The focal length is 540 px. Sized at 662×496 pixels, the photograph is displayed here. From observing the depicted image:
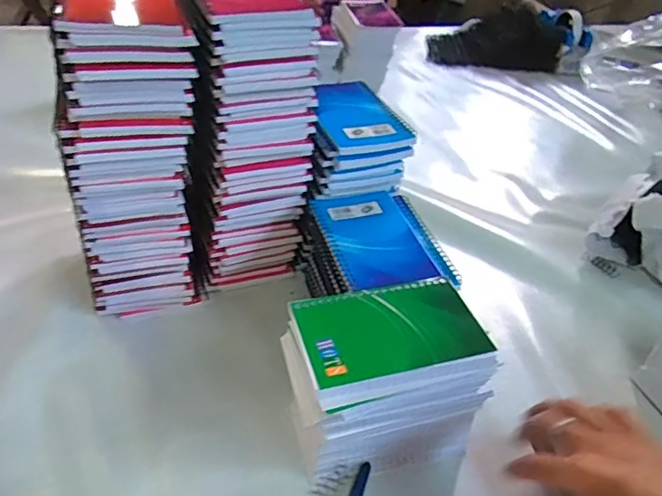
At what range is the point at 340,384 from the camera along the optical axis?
345 millimetres

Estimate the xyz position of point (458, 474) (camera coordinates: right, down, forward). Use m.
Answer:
(0.103, 0.183, 0.434)

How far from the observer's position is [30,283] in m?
0.56

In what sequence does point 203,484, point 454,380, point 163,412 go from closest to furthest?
point 454,380 → point 203,484 → point 163,412

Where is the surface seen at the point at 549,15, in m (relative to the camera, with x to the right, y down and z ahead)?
(0.487, -0.517, 1.202)

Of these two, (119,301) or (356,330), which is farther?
(119,301)

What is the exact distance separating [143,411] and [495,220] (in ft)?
1.62

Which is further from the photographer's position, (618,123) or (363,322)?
(618,123)

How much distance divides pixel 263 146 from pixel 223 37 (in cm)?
9.7

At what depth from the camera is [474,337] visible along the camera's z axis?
1.253ft

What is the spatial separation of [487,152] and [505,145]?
0.03 meters

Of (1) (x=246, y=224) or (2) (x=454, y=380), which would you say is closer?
(2) (x=454, y=380)

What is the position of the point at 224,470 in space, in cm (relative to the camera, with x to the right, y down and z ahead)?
(-8.4, 17.5, 42.5)

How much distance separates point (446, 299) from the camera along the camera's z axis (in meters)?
0.42

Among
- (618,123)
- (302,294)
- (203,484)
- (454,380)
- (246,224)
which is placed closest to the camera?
(454,380)

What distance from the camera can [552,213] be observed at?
0.76 m

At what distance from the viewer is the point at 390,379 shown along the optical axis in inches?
13.94

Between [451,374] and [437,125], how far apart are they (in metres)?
0.74

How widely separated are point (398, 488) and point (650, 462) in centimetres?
18.5

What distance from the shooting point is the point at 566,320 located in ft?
1.92

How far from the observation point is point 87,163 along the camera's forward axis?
16.64 inches

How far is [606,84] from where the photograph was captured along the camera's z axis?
98.3 cm

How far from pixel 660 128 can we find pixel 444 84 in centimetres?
40.6
